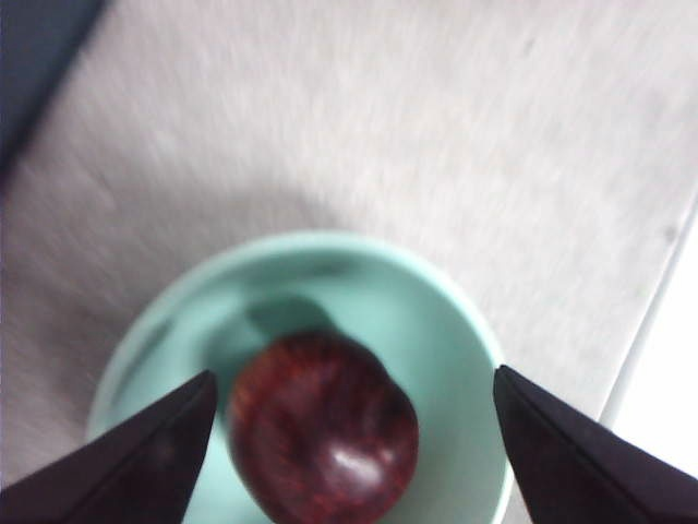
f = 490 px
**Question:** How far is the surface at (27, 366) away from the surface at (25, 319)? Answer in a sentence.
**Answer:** A straight line from the surface at (27, 366) to the surface at (25, 319) would be 1.7cm long.

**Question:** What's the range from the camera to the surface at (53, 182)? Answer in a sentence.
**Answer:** The surface at (53, 182) is at a depth of 17.9cm.

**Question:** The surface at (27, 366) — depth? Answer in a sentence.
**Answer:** The surface at (27, 366) lies at roughly 17.8cm from the camera.

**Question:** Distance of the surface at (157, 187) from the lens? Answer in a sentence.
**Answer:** From the lens, the surface at (157, 187) is about 18.7cm away.

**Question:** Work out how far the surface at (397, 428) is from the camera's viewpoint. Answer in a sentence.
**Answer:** In camera coordinates, the surface at (397, 428) has a depth of 15.6cm.

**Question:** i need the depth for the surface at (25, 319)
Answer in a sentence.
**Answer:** In camera coordinates, the surface at (25, 319) has a depth of 17.7cm.

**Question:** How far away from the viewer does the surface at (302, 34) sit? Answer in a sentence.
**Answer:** Looking through the camera, the surface at (302, 34) is about 19.8cm away.

